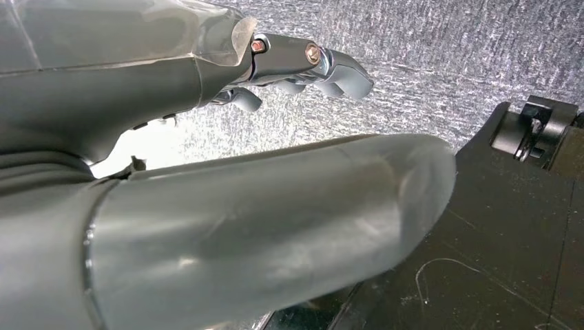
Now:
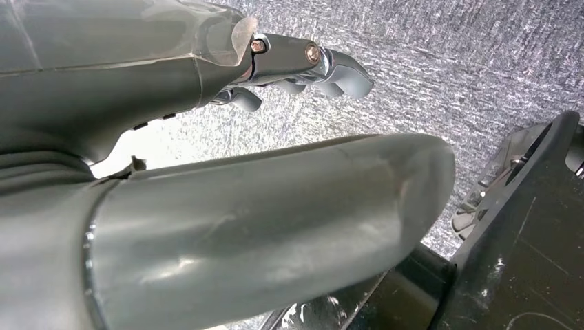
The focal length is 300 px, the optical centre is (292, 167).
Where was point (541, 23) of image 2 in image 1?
[505, 31]
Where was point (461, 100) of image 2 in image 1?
[443, 108]
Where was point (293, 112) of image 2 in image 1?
[287, 136]
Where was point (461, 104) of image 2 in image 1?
[444, 112]
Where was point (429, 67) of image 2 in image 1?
[409, 81]
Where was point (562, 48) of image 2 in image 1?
[527, 51]
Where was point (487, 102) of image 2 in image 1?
[467, 107]
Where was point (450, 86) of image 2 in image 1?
[431, 96]
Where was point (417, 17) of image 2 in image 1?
[392, 36]
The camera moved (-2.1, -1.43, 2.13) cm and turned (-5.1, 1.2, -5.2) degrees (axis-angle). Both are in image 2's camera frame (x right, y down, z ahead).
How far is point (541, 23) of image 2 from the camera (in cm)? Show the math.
In image 1: (505, 31)
Lens distortion: small
Corrected for the turn = (505, 31) rotated by (5.1, -1.2, 5.2) degrees = (517, 20)
Disparity in x = 517 - 541 = -24 px
Pixels from centre = 517 - 292 = 225 px
Depth = (focal length · move right - pixels from centre · move ahead) / disparity = (300 · (-2.1) - 225 · 2.13) / (-24) = (-630 - 479.25) / (-24) = -1109.25 / (-24) = 46.2 cm
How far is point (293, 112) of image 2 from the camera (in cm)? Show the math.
In image 1: (287, 136)
Lens distortion: small
Corrected for the turn = (287, 136) rotated by (5.1, -1.2, 5.2) degrees = (285, 108)
Disparity in x = 285 - 293 = -8 px, too small to triangulate
Depth by eye ≈ 78.2 cm
